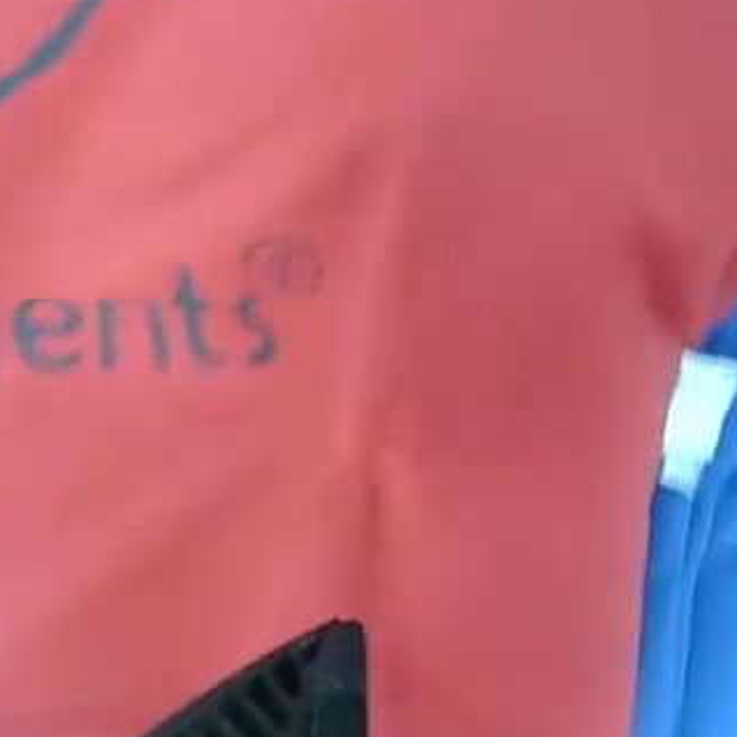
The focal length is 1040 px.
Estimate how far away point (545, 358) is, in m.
0.165
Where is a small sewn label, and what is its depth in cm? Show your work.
Pixel: (708, 385)
Edges: (676, 490), (715, 354)
Size in pixels = √((715 − 676)² + (490 − 354)²) = 141 px
Physical size ≈ 2.3 cm
Distance = focal length × physical size / size in pixels = 1040 × 2.3 / 141 = 17.0 cm
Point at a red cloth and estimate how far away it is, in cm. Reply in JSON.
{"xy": [290, 258], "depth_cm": 16.5}
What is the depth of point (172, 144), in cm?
16.3
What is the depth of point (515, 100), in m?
0.157
